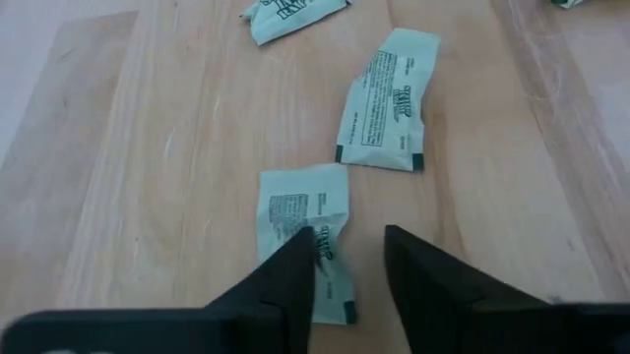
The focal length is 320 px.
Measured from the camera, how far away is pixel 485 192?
0.11m

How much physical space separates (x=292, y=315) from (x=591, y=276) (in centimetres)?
9.4

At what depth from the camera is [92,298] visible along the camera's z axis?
11.6cm

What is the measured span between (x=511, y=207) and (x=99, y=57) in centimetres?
20.7

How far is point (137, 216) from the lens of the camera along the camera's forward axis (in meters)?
0.13

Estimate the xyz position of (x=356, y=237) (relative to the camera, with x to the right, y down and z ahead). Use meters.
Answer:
(0.014, 0.020, 0.112)

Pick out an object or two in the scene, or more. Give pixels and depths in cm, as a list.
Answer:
- packet (325, 258): 10.8 cm

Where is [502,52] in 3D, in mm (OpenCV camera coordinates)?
(79, -55, 135)

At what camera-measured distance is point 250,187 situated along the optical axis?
0.13 metres

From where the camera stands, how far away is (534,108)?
123 millimetres

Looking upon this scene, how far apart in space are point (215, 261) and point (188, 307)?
1.7cm

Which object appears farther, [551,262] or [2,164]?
[2,164]

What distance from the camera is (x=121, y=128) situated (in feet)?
0.48

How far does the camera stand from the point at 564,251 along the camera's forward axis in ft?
0.33

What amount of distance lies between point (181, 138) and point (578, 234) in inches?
6.05

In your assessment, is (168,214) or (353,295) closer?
(353,295)

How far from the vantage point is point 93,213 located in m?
0.13

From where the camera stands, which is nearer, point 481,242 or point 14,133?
point 481,242
